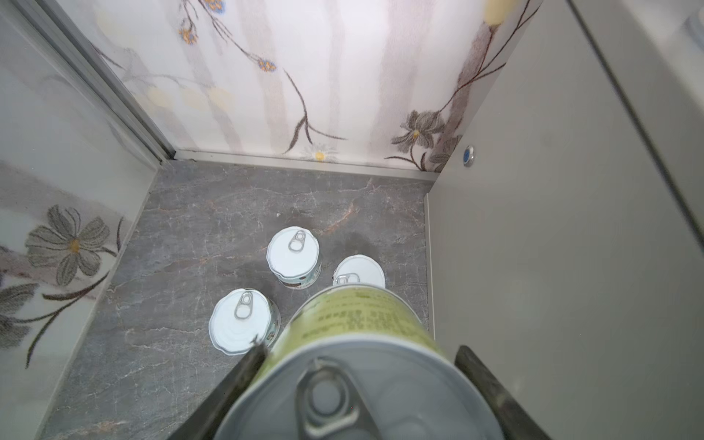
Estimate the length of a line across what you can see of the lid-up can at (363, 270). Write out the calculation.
Actual span ≈ 6.8 cm
Edges: (336, 269), (382, 271)
Apparent span = √((382 - 336)² + (271 - 269)²) = 46 px
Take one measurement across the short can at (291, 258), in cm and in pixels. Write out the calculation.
Actual span ≈ 7.3 cm
Edges: (267, 261), (319, 255)
Apparent span = √((319 - 267)² + (261 - 255)²) = 52 px
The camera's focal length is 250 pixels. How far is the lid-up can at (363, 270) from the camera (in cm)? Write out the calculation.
Depth = focal length · actual span / apparent span = 250 · 6.8 / 46 = 37.0 cm
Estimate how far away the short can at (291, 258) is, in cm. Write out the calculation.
Depth = focal length · actual span / apparent span = 250 · 7.3 / 52 = 35.1 cm
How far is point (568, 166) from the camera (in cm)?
16.9
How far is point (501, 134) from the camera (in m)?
0.252
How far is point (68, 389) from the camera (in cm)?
31.6
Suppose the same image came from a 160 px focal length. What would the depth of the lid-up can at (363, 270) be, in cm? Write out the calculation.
Depth = focal length · actual span / apparent span = 160 · 6.8 / 46 = 23.7 cm
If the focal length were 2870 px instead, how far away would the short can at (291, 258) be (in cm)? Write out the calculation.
Depth = focal length · actual span / apparent span = 2870 · 7.3 / 52 = 402.9 cm
